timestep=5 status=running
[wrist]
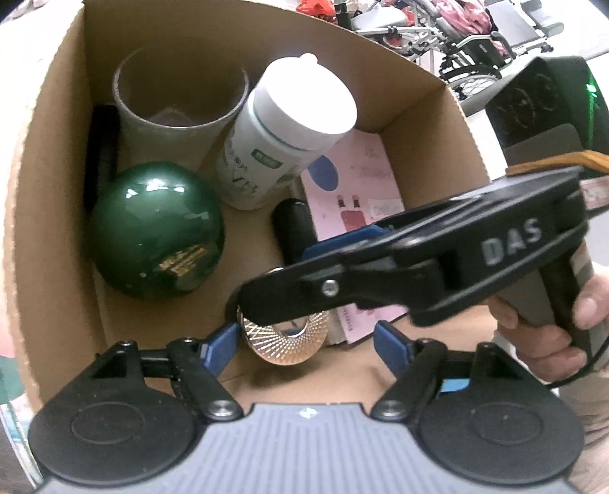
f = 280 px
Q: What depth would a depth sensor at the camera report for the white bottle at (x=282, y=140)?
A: 133 millimetres
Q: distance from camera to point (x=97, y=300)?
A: 140 millimetres
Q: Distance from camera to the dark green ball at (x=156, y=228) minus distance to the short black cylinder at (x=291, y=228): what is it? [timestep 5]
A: -92 millimetres
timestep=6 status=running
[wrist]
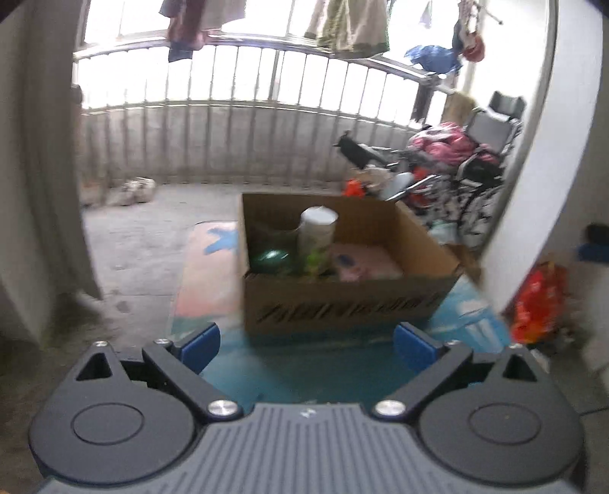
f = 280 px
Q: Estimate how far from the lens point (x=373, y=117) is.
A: 1968 millimetres
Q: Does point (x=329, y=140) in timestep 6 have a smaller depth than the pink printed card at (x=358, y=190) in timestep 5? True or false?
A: false
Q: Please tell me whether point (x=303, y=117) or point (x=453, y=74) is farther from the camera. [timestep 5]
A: point (x=453, y=74)
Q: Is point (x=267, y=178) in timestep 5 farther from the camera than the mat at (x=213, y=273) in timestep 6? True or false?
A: false
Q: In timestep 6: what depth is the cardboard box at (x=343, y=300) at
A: 360 millimetres
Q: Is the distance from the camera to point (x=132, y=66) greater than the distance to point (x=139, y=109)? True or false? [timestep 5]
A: false
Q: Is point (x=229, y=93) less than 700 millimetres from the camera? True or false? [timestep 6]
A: false
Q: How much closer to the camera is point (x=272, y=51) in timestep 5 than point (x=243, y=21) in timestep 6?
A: 1187 millimetres
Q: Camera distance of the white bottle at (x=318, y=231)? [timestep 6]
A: 446 millimetres
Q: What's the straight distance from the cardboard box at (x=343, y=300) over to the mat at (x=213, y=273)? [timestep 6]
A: 231 millimetres
